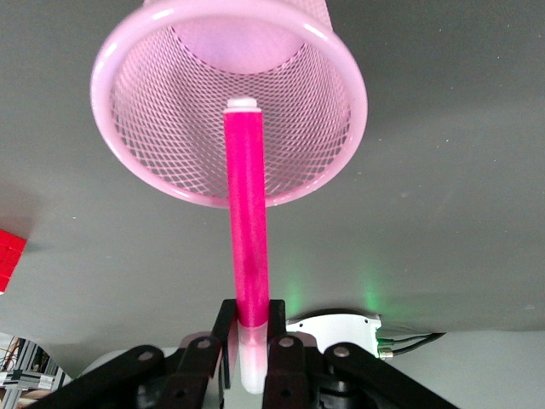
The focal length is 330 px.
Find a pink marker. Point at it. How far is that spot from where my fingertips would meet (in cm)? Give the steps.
Where the fingertips would meet: pixel (254, 333), depth ≈ 16.4 cm
Pink marker: pixel (243, 117), depth ≈ 11.6 cm
Forward = object depth - fingertip depth = 11.6 - 16.4 = -4.8 cm
Right of the fingertips ≈ -0.1 cm
Down from the fingertips ≈ -9.4 cm
Distance = √(forward² + right² + down²) = √((-4.8)² + (-0.1)² + (-9.4)²) = 10.6 cm
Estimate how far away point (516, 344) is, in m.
0.79
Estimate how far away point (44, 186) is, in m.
0.28
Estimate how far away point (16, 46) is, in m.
0.18
